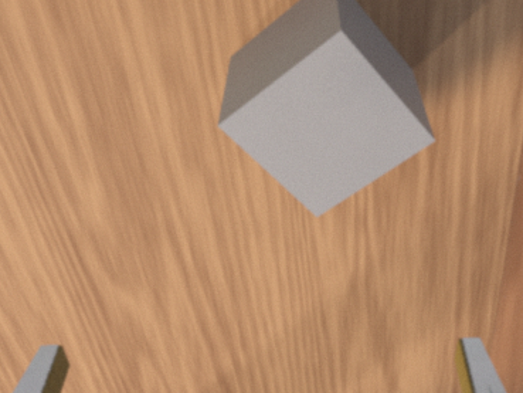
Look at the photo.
How far are the pincers' tips from the cube?
[1] 1.4 inches
[2] 2.8 inches
2
How far must you still advance to be level with the spot at pixel (x=258, y=199)?
[1] 2.0 inches
[2] 1.3 inches
[3] 2.9 inches
[4] 4.2 inches
4
How far is the spot at pixel (x=311, y=246) from where the picture was taken?
[1] 39.3 inches
[2] 15.9 inches
[3] 25.0 inches
[4] 10.1 inches
4
Relative to my gripper, is the spot at pixel (x=311, y=246) on the left or the right?
[1] right
[2] left
1
Relative to my fingertips, how far to the side is the spot at pixel (x=258, y=199) (inches)?
Left: 0.3 inches.
